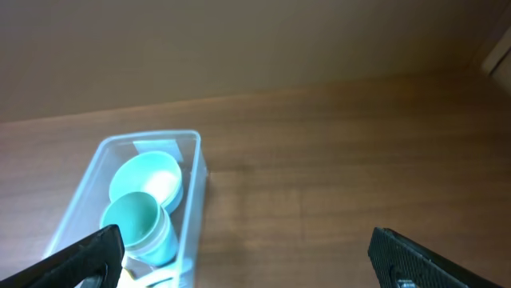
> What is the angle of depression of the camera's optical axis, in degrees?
50°.
